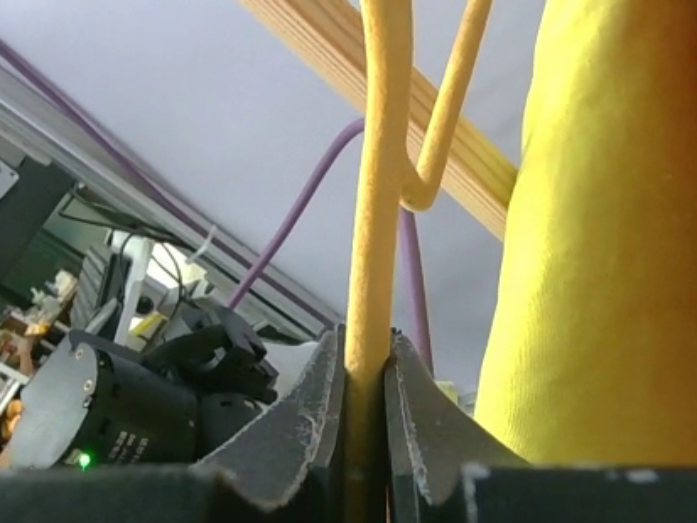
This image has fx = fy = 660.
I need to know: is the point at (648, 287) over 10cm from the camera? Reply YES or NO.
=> YES
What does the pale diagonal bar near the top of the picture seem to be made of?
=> Wood
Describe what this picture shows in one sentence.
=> A dark gripper grasps a yellow, hook-shaped rod next to hanging yellow fabric, with a wooden bar, a purple curved tube and black robotic equipment behind.
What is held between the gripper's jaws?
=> A thin yellow rod
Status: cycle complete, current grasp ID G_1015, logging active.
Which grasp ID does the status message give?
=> The grasp ID is G_1015.
